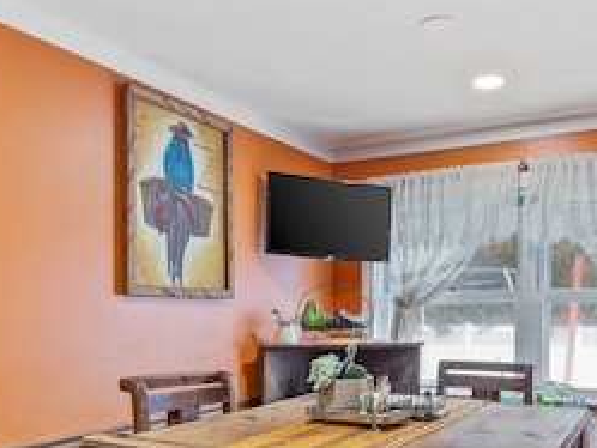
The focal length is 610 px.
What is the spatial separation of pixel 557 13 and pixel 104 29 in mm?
1690

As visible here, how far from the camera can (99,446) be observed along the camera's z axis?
1056 millimetres

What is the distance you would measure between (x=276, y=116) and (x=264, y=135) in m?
0.12

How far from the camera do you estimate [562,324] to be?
10.7ft

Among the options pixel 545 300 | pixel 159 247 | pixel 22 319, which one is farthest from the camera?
pixel 545 300

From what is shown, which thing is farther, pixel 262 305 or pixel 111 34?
pixel 262 305

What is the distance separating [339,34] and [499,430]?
1649 mm

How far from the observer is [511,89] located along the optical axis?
297 cm

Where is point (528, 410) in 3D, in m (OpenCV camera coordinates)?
(0.76, 0.62, 1.86)

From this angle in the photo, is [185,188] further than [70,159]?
Yes

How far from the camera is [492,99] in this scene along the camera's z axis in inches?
122

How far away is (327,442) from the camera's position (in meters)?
1.46

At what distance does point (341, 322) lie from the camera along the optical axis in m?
3.58

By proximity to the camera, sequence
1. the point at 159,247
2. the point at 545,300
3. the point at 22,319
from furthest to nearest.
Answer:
the point at 545,300 → the point at 159,247 → the point at 22,319

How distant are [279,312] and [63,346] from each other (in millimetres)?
1413

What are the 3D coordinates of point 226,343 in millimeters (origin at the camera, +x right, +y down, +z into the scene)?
(-349, 633, 3160)

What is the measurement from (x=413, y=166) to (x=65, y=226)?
82.7 inches

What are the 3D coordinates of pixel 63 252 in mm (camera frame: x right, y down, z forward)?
(-845, 134, 2432)

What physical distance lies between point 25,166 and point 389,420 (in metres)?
1.57

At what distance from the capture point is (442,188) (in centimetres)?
363

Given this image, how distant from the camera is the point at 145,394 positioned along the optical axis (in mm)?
1886

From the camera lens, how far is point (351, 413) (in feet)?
5.73

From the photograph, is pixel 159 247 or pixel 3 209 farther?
pixel 159 247
